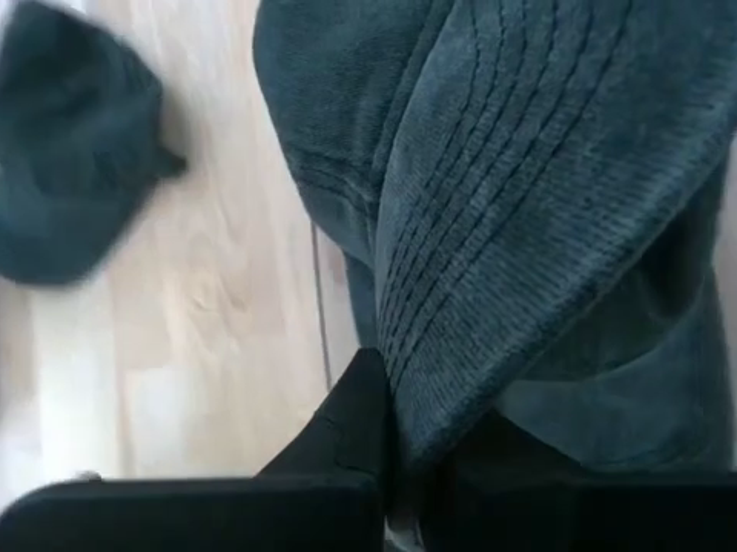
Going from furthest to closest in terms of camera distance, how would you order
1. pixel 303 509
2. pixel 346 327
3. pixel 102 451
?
pixel 102 451, pixel 346 327, pixel 303 509

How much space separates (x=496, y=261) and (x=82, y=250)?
0.38 metres

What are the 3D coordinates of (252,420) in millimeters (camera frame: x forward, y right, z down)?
(320, -76, 95)

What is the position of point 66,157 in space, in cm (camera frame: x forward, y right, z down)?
(33.5, -21.2, -8.3)

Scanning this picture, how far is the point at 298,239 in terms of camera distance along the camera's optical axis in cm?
31.3

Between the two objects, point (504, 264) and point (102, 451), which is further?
point (102, 451)

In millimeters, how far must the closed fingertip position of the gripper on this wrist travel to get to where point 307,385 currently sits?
207

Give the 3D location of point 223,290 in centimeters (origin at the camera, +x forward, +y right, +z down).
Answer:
(33.2, -9.9, 1.0)

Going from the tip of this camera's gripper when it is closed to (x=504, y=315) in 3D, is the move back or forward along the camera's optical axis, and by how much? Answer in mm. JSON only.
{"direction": "back", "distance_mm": 35}

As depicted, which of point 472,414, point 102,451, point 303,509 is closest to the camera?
point 303,509

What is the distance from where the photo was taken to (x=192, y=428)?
336 millimetres

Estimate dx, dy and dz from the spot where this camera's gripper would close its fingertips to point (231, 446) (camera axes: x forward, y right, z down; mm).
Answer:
(215, -95, 94)

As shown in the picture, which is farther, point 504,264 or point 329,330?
point 329,330

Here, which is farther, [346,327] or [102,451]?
[102,451]

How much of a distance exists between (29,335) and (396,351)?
427mm

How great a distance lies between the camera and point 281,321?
1.033 ft

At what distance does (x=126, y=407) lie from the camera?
14.14 inches

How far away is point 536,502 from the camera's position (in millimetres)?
44

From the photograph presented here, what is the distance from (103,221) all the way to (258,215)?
12.9cm

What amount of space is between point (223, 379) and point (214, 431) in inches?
1.44

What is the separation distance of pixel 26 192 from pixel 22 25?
11.3 cm

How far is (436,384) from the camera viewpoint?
3.15 inches

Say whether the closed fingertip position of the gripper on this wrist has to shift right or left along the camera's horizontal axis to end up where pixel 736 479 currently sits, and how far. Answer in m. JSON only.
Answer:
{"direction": "right", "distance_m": 0.022}

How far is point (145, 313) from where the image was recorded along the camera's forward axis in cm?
35.6

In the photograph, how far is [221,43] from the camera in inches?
13.39

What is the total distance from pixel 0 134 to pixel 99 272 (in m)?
0.12

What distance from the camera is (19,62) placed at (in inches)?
12.97
